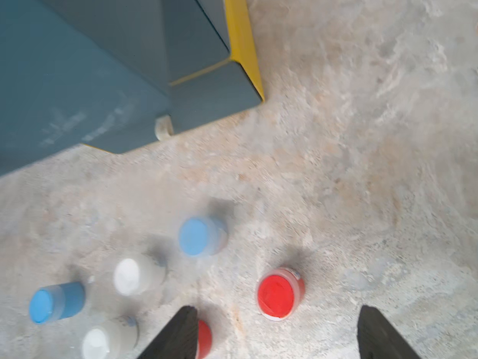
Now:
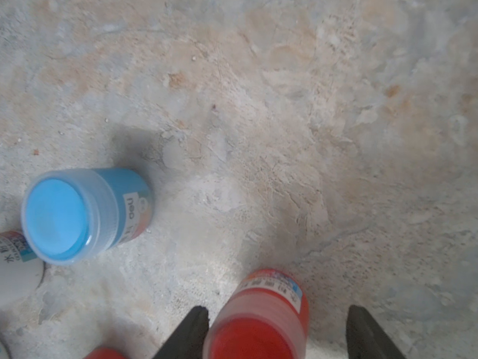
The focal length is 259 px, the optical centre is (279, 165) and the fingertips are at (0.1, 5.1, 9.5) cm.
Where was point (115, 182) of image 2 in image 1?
[215, 222]
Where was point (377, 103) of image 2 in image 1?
[331, 186]
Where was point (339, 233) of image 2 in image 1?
[318, 247]
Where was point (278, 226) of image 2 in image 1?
[289, 245]
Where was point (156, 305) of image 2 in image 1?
[225, 291]
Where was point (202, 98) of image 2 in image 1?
[253, 184]
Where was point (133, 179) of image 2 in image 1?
[220, 223]
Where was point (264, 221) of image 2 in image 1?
[282, 243]
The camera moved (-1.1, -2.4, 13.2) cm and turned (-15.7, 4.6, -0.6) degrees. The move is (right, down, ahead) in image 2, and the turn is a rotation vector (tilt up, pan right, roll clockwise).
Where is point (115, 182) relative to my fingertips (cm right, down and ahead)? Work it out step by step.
In image 1: (215, 222)
Lens distortion: small
With the camera's turn undone = (215, 222) rotated by (15.7, -4.6, 0.6) degrees = (194, 150)
Parallax in x = 194 − 115 = 79 px
Pixels from centre = 194 − 279 = -85 px
Depth = (focal length × move right − pixels from centre × move ahead) / parallax = (259 × (-1.1) − (-85) × 13.2) / 79 = (-284.9 − (-1122)) / 79 = 837.1 / 79 = 10.6 cm
Right of the camera = (x − centre x) × depth / focal length = (115 − 279) × 10.6 / 259 = -6.7 cm
Down from the camera = (y − centre y) × depth / focal length = (182 − 165) × 10.6 / 259 = 0.7 cm
From the fingertips = (right, down, depth) − fingertips = (-6.7, 0.7, 10.6) − (0.1, 5.1, 9.5) = (-6.8, -4.4, 1.1) cm
If I closed now, would that point be between the fingertips? no
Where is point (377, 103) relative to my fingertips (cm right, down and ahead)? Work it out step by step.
In image 1: (331, 186)
Lens distortion: small
With the camera's turn undone = (331, 186) rotated by (15.7, -4.6, 0.6) degrees = (310, 115)
Parallax in x = 310 − 377 = -67 px
Pixels from centre = 310 − 279 = 31 px
Depth = (focal length × move right − pixels from centre × move ahead) / parallax = (259 × (-1.1) − 31 × 13.2) / (-67) = (-284.9 − 409.2) / (-67) = -694.1 / (-67) = 10.4 cm
Right of the camera ≈ 4.0 cm
Down from the camera ≈ -2.3 cm
From the fingertips = (right, down, depth) − fingertips = (4.0, -2.3, 10.4) − (0.1, 5.1, 9.5) = (3.9, -7.4, 0.9) cm
If I closed now, would that point be between the fingertips? no
